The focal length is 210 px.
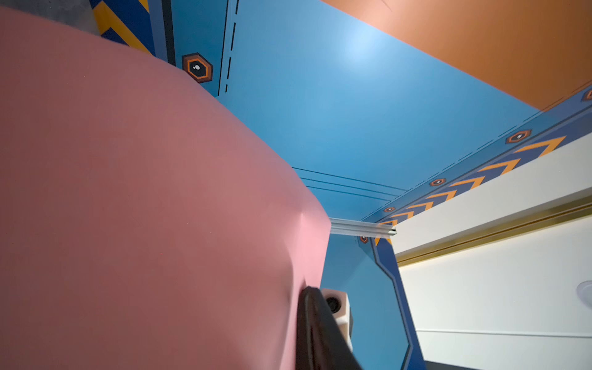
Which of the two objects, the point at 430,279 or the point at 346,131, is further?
the point at 430,279

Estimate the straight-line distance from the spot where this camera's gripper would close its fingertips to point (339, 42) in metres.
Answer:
0.315

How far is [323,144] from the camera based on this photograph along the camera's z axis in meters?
0.471

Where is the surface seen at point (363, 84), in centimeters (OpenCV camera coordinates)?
(12.5, -15.3, 34.9)

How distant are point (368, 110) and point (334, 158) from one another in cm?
14.7

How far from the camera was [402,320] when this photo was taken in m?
0.757

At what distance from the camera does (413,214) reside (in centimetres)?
83.8

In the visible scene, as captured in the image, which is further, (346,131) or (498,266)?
(498,266)

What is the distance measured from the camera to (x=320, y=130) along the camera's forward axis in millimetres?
434

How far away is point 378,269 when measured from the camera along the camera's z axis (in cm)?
82.9

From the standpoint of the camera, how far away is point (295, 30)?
278mm

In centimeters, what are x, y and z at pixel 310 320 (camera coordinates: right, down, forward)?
(0.7, 4.7, 7.4)

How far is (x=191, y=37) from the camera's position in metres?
0.280

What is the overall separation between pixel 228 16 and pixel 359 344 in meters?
0.851

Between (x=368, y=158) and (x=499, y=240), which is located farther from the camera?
(x=499, y=240)

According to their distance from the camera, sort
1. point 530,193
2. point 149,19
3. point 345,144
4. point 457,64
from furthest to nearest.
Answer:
point 530,193, point 345,144, point 457,64, point 149,19

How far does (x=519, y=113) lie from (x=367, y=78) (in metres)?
0.350

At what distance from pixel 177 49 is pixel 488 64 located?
0.478 metres

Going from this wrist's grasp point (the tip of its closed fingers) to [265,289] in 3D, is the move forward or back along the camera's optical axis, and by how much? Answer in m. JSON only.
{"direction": "back", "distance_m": 0.021}

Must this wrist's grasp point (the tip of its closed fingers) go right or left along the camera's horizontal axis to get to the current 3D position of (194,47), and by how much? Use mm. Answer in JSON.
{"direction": "left", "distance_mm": 133}

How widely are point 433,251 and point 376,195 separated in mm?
1630

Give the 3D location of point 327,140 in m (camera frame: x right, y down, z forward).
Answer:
(0.084, -0.086, 0.461)

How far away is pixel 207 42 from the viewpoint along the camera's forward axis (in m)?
0.286

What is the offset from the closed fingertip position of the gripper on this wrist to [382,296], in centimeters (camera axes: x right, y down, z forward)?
(34.8, 35.3, 68.2)

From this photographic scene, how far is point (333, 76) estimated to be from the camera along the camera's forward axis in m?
0.335

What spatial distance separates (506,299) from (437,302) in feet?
1.576

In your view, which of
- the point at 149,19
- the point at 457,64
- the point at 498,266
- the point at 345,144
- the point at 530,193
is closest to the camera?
the point at 149,19
